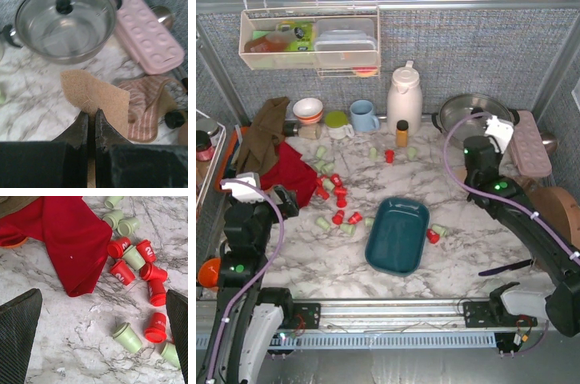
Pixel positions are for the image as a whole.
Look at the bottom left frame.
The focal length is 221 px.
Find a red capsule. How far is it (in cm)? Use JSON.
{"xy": [156, 328], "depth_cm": 34.9}
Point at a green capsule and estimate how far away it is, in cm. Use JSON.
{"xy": [128, 338], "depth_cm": 33.5}
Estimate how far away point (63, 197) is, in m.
0.430
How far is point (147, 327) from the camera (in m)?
0.378
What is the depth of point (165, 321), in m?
0.364
